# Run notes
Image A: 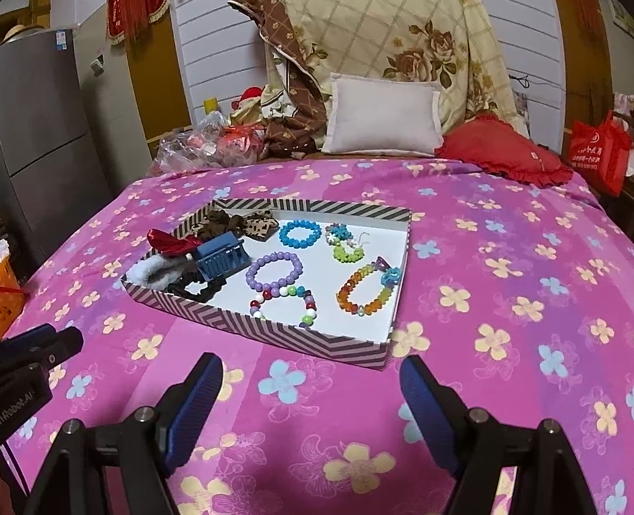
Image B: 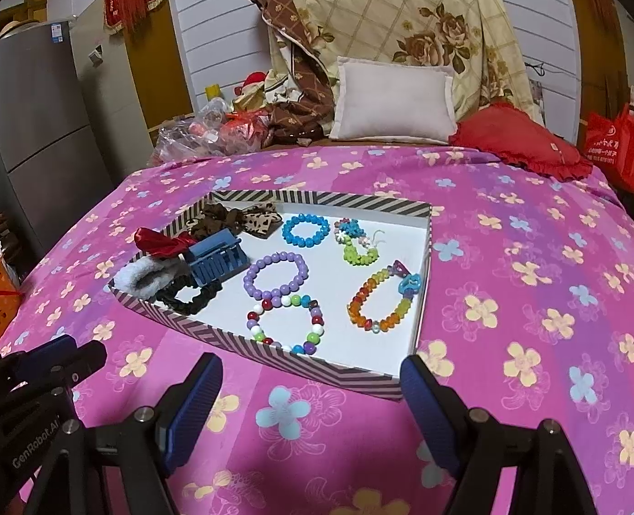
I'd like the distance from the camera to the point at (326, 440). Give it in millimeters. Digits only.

154

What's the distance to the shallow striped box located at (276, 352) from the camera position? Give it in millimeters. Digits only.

179

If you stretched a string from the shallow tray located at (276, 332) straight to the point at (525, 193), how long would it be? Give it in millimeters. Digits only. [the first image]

600

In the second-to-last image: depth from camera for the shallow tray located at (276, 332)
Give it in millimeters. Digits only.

222

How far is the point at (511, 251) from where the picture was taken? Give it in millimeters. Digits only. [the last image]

279

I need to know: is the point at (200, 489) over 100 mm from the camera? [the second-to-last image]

yes

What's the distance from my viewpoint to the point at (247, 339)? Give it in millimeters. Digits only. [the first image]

251

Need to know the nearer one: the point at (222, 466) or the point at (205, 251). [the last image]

point at (222, 466)

